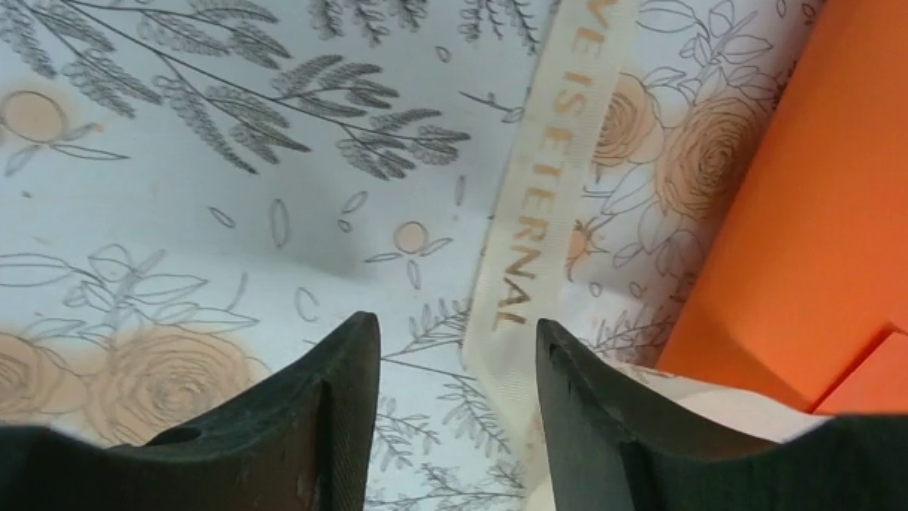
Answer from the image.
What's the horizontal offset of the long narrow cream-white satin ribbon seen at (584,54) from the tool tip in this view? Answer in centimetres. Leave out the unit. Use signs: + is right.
3.3
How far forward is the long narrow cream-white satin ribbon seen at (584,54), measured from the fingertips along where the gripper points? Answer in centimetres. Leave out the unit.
5.9
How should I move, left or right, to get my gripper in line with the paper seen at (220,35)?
left
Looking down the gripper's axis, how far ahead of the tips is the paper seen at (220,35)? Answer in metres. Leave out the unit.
0.036
